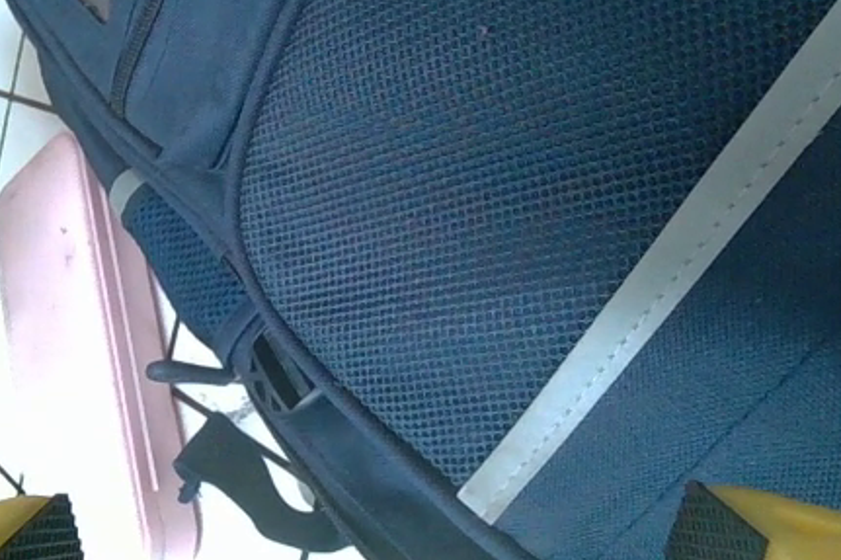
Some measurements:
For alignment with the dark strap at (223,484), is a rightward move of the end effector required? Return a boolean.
false
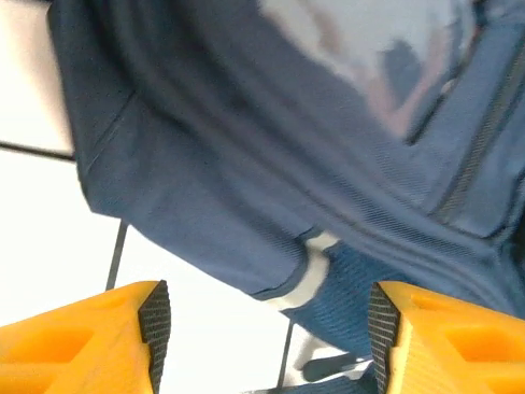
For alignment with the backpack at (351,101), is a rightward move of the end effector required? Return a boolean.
true
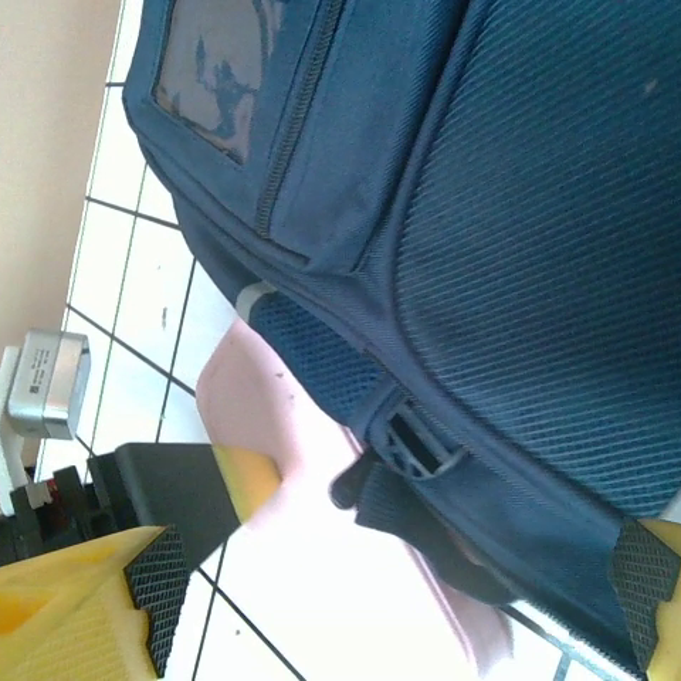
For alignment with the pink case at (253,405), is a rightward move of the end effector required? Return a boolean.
false
